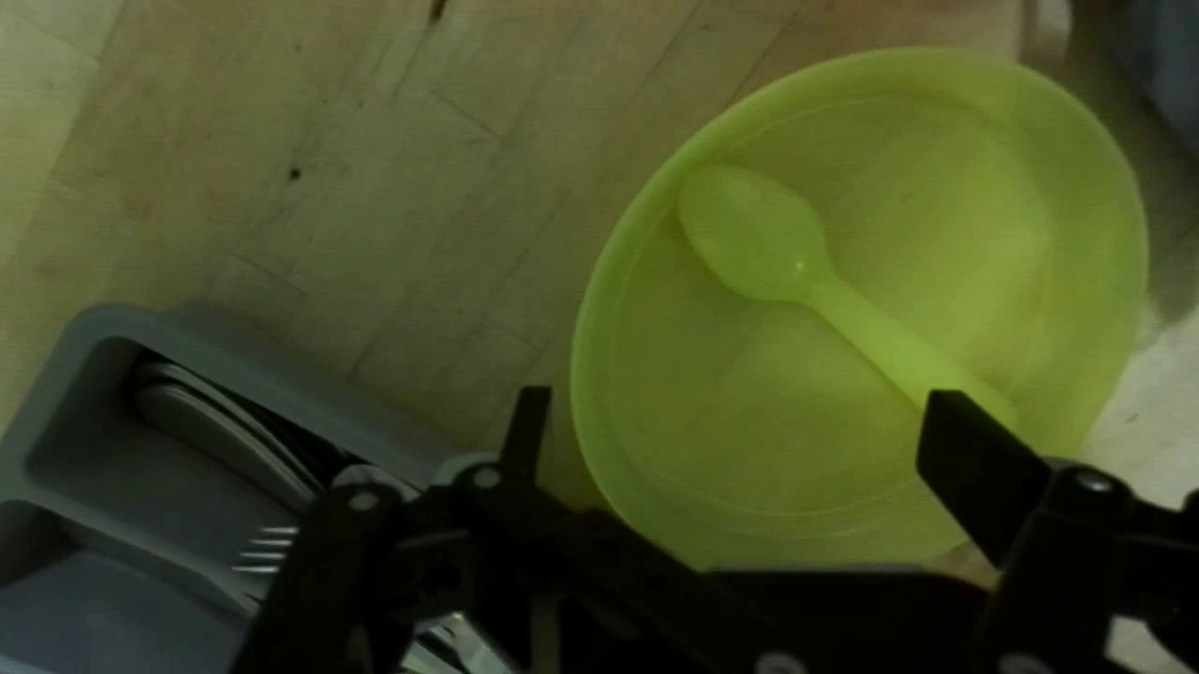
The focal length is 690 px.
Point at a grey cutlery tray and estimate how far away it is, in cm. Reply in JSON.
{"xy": [291, 385], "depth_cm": 17.8}
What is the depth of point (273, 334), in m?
0.211
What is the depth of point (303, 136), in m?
0.188
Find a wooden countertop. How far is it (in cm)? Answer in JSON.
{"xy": [421, 188], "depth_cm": 19.8}
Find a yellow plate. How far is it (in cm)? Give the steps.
Position in the image: (983, 206)
Edges: (579, 311), (1145, 304)
Size in pixels = sqrt((1145 - 579)**2 + (311 - 304)**2) = 566 px
True size ~ 19.3 cm
Depth = focal length * true size / size in pixels = 690 * 19.3 / 566 = 23.5 cm
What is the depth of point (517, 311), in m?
0.218
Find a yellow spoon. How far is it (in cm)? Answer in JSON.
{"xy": [834, 295], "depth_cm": 22.9}
